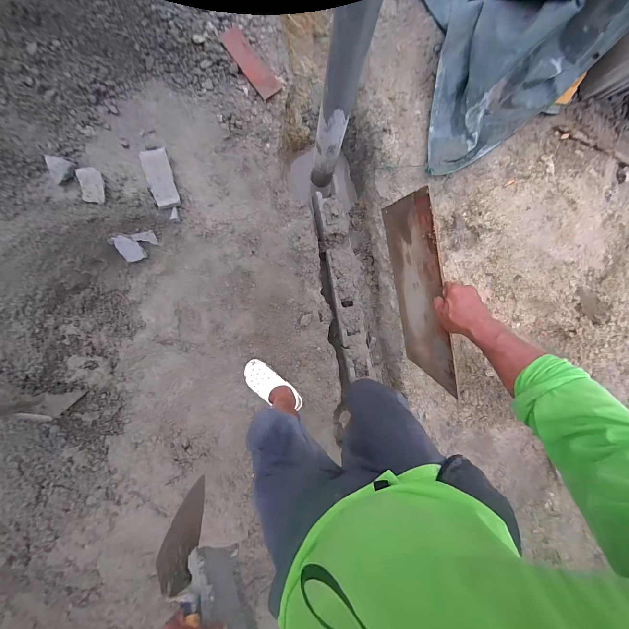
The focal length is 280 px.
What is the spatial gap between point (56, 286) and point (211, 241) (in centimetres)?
53.8

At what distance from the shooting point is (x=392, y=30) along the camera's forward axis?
1.029m

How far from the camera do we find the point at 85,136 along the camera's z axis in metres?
1.027

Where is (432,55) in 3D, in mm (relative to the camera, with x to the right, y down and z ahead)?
(457, -999, 1094)

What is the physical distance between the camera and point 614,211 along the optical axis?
3.724 ft

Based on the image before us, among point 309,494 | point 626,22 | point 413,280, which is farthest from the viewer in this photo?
point 626,22

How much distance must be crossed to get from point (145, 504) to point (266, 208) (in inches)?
46.14

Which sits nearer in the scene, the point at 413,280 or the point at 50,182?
the point at 413,280

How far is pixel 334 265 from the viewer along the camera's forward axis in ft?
3.739

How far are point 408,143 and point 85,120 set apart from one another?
46.56 inches

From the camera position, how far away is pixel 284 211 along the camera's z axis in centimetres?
109.7

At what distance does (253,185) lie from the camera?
108.6 centimetres

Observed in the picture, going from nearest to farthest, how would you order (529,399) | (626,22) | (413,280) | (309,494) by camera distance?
(529,399) < (309,494) < (413,280) < (626,22)

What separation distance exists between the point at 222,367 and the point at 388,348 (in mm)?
716

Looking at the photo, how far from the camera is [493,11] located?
897 mm

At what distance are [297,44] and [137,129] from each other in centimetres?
72.6

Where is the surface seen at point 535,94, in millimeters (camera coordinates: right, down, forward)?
(797, -793, 1021)

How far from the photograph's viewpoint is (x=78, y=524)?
3.199ft

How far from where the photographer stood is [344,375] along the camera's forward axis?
1315mm

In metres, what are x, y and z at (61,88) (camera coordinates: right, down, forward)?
(-0.875, -0.784, 0.982)

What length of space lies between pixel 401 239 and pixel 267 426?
53.3cm
